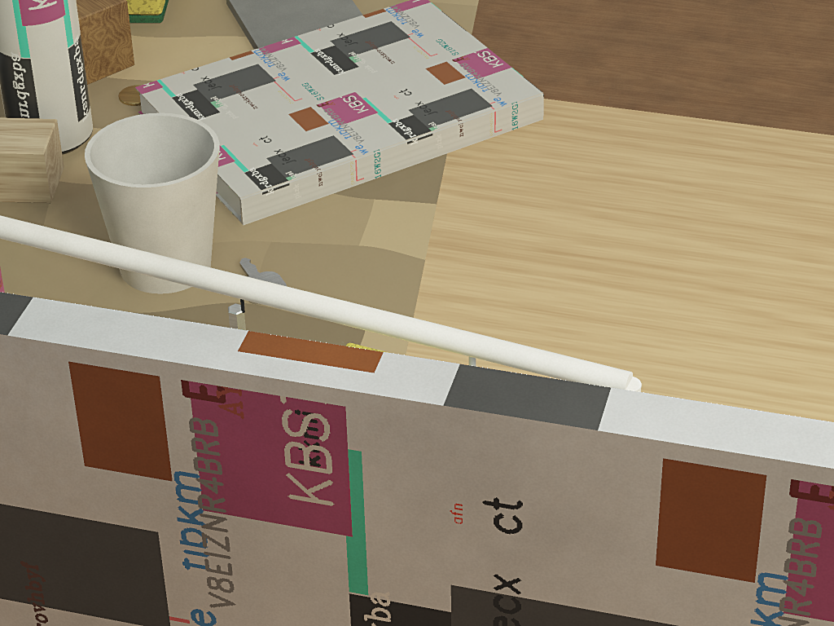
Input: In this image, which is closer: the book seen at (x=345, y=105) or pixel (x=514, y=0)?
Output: book seen at (x=345, y=105)
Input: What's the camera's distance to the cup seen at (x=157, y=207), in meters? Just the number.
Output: 1.16
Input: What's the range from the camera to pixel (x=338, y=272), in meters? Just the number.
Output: 1.22
